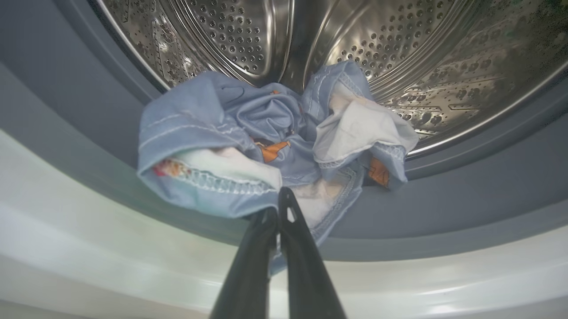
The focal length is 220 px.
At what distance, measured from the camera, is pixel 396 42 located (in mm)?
377

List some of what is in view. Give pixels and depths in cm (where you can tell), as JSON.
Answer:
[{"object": "grey-blue gasket", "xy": [443, 200], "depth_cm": 14.4}, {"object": "clothes", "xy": [230, 133]}]

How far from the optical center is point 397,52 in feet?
1.268

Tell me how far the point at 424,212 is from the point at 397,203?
0.060 ft

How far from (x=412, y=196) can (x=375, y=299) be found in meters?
0.100

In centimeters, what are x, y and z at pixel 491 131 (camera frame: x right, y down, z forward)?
(14.9, -2.7, 15.2)

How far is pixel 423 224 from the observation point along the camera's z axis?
139 millimetres

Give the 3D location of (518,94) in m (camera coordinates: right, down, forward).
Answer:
(0.169, -0.054, 0.149)

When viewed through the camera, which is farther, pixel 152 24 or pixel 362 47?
pixel 362 47

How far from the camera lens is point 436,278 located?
167 mm

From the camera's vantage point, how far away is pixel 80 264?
14.3cm

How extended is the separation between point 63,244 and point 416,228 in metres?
0.231

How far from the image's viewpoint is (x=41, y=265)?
0.133 meters

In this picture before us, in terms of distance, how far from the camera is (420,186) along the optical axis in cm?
16.1

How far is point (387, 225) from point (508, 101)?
0.424 ft

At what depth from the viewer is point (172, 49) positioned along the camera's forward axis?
0.328 metres

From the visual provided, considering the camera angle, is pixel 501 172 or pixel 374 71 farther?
pixel 374 71
